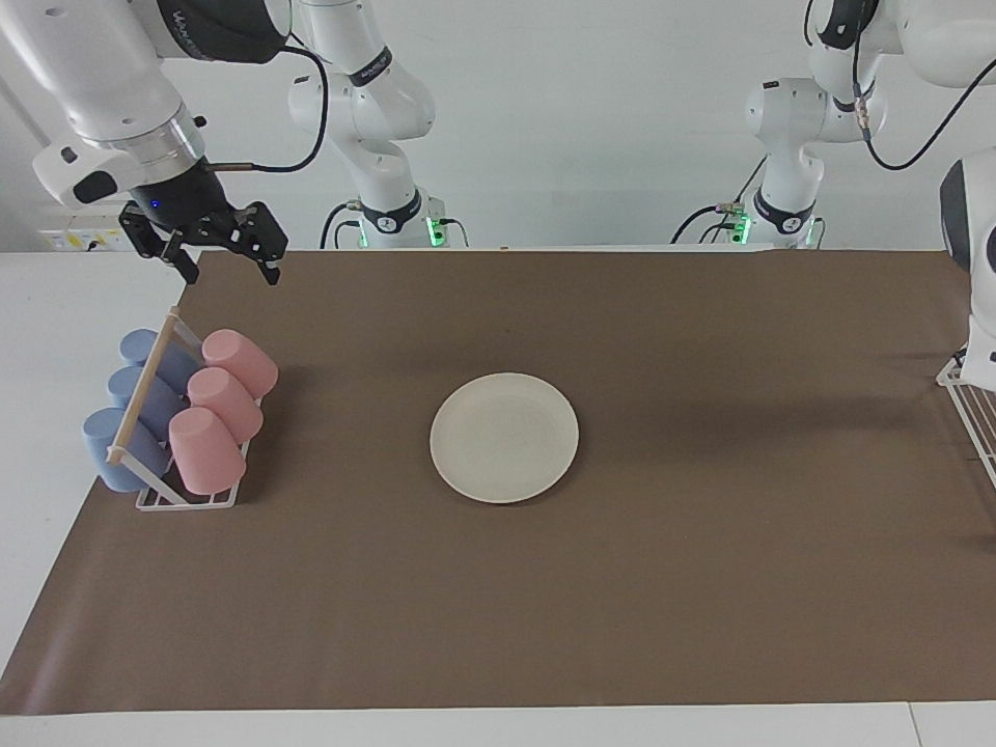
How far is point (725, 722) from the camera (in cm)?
77.5
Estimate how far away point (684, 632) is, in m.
0.841
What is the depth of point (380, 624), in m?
0.838
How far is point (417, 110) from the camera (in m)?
1.099
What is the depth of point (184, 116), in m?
0.559
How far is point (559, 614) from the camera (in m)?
0.847
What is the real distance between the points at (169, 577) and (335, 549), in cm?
21.8
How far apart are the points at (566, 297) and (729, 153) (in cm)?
91.7
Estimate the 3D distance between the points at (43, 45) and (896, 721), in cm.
106.1
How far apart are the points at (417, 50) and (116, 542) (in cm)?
123.7
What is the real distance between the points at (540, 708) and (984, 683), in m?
0.561
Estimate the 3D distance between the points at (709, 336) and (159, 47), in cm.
85.3
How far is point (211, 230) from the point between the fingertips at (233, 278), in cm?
9.1
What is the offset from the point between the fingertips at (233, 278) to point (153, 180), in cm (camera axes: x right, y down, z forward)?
2.2, -6.2, -16.6
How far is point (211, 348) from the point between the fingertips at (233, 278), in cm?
22.7
